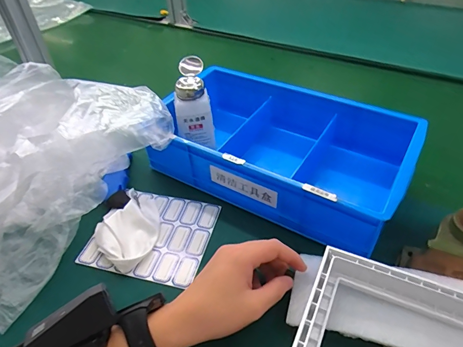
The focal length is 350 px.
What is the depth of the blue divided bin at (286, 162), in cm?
49.7
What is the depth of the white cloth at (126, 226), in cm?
45.4
